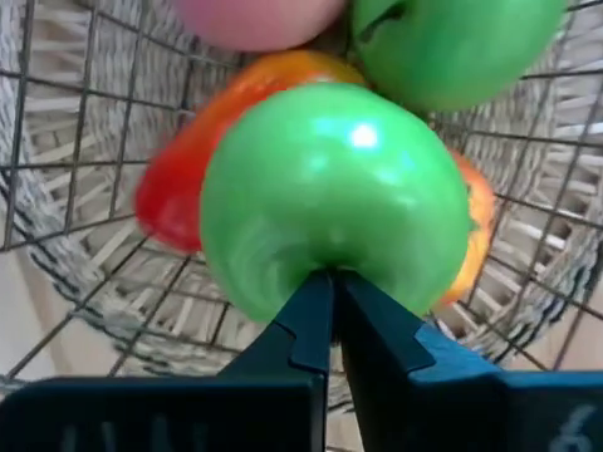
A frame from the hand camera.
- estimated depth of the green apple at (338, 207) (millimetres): 101
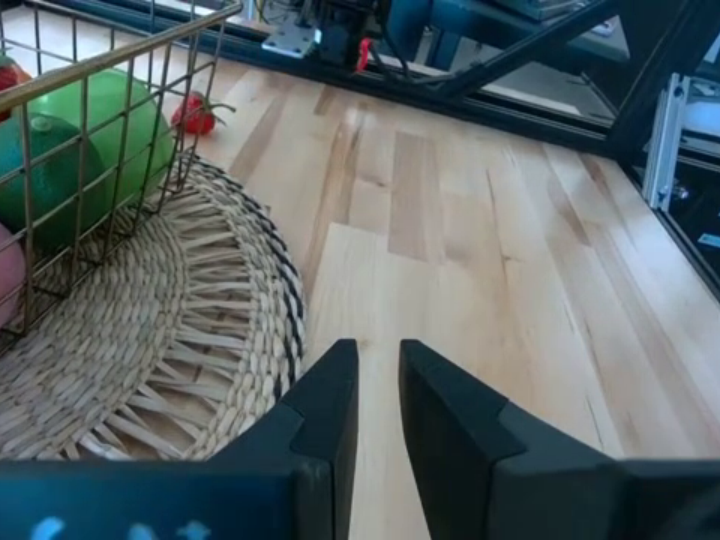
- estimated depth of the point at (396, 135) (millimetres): 502
